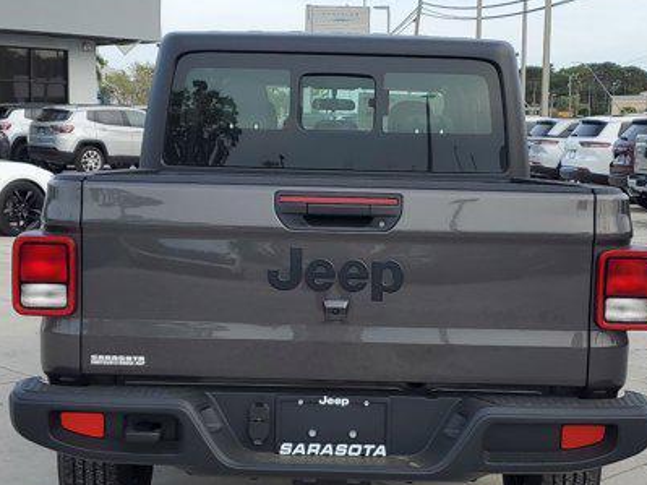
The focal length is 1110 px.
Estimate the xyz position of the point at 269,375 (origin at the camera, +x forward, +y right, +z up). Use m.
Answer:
(3.57, -0.17, -0.43)

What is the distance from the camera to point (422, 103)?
4715 mm

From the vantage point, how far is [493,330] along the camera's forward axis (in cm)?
356

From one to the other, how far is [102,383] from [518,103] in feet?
7.06

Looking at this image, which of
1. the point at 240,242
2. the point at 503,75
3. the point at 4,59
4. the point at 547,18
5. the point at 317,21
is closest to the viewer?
the point at 240,242

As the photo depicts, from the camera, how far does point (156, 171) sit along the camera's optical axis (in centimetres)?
464

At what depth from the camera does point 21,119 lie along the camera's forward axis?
86.4 ft

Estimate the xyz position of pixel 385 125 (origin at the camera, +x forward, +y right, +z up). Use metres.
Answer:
(4.74, 0.26, 0.50)

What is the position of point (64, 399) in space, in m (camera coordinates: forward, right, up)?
(3.54, -0.83, -0.50)

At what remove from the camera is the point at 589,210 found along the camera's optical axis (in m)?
3.53

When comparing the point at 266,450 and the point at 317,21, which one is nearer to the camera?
the point at 266,450

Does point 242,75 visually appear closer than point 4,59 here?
Yes

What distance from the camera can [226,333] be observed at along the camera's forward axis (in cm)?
356

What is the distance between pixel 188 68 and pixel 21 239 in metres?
1.43

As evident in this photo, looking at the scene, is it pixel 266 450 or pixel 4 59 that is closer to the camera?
pixel 266 450

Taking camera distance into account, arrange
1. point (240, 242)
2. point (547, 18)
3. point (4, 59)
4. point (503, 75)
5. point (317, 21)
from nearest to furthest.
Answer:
point (240, 242) < point (503, 75) < point (4, 59) < point (547, 18) < point (317, 21)

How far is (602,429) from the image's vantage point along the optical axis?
3593mm

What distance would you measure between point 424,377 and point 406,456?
0.26 meters

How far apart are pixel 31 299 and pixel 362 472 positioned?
1.20 meters

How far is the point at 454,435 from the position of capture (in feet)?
11.6

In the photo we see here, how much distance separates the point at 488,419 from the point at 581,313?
47 cm

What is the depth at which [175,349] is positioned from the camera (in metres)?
3.58

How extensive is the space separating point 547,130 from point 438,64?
69.9 ft
